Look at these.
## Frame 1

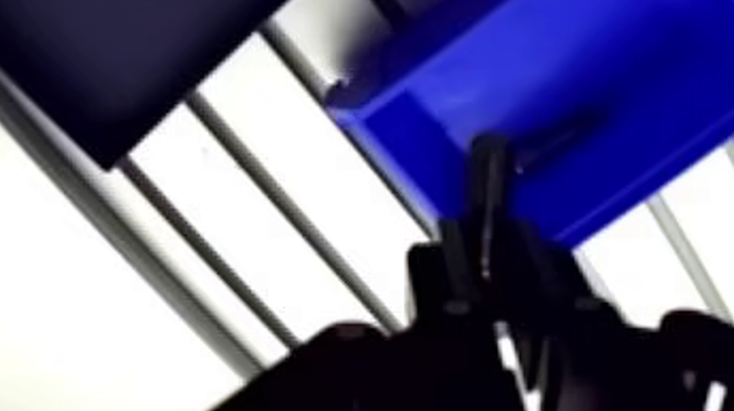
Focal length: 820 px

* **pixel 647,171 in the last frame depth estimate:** 12.6 inches
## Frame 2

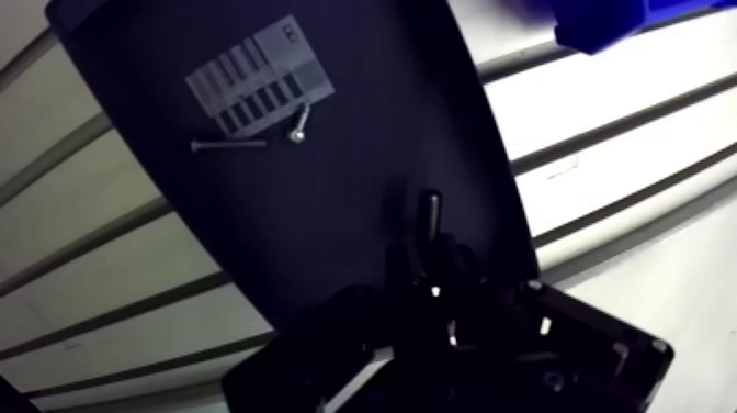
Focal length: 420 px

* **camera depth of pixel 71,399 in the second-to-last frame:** 17.5 inches
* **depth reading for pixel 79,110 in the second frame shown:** 6.4 inches
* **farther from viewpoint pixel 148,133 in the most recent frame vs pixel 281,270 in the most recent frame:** pixel 281,270 in the most recent frame
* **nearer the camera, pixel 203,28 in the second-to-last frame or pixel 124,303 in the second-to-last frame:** pixel 203,28 in the second-to-last frame
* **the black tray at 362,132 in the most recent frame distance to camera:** 6.8 inches
